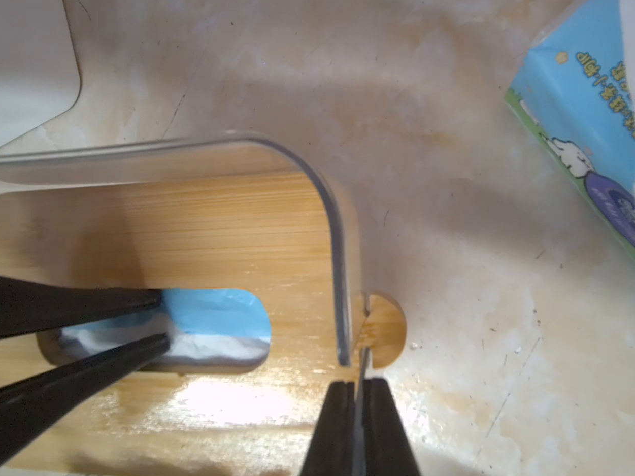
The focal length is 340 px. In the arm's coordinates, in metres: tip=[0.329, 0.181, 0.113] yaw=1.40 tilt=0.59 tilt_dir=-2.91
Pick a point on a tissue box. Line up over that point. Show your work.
Tissue box: pixel (569, 96)
Going straight down, the gripper lands at: (384, 354)
Error right in the image ≈ 0.070 m
Error up in the image ≈ 0.093 m
Image right, in the arm's axes = (cos(yaw), sin(yaw)) = (cos(1.40), sin(1.40)) = (0.170, 0.985)
Image up, in the arm's axes = (-sin(yaw), cos(yaw)) = (-0.985, 0.170)
Move = error right × image right + error up × image up = 0.070 × (0.170, 0.985) + 0.093 × (-0.985, 0.170) = (-0.080, 0.085) m
Goal = tip + move = (0.329, 0.181) + (-0.080, 0.085) = (0.249, 0.266) m
Distance to move = √((-0.080)² + 0.085²) = 0.117 m
Lined up before the move (within 0.02 m)? 0.117 ≥ 0.02, so no
